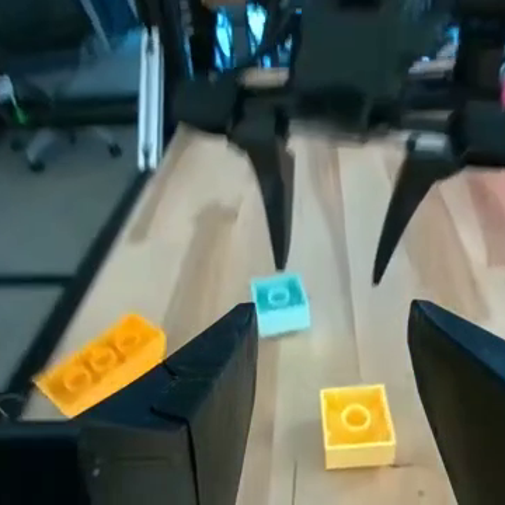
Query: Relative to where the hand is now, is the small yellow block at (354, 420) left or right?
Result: Right.
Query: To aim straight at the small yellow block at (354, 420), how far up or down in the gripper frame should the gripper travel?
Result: 9.5 cm down.
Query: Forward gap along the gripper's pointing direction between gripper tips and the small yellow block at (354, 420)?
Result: ~8.0 cm.
